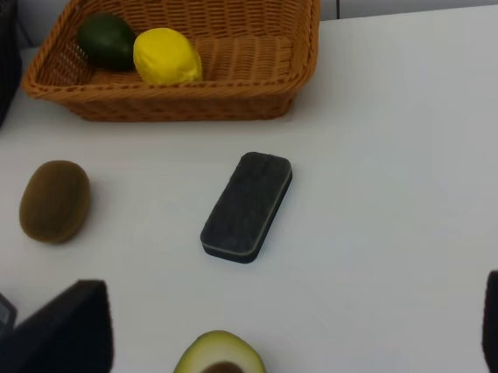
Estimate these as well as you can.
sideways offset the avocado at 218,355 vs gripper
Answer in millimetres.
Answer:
45 mm left
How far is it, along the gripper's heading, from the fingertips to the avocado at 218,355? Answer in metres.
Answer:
0.185 m
